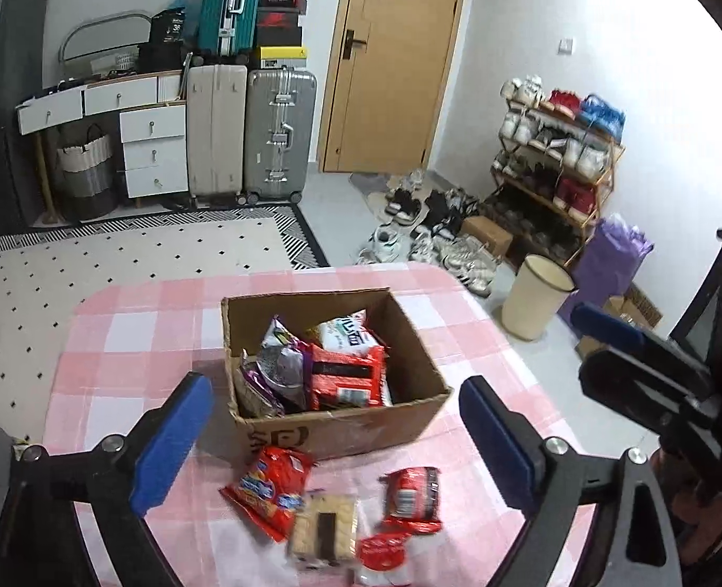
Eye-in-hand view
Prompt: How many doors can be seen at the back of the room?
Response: There is one wooden door.

Prompt: Please compute the straight-line distance between the red-and-white sachet at column 380, row 563 and the red-and-black wafer pack at column 412, row 492. Use cm.
Response: About 9.7 centimeters.

Prompt: Tell me the distance from the viewpoint to the red biscuit bag at column 267, row 490. Use cm.
Response: About 28.5 centimeters.

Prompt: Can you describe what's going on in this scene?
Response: A cardboard box of packaged snacks sits on a table with a pink and white checked cloth, with a few more packs lying in front of it. Dark robot grippers with blue pads reach in from the edges. Behind the table are suitcases, a white-drawered desk, a door and lots of shoes on a rack and on the floor.

Prompt: Please give distance of the table at column 142, row 333 from the red biscuit bag at column 267, row 490. Use cm.
Response: About 35.6 centimeters.

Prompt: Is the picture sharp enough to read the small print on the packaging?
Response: No, the image is a bit soft, so the small print can't be read.

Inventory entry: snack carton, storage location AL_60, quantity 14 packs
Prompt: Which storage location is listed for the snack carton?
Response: AL_60

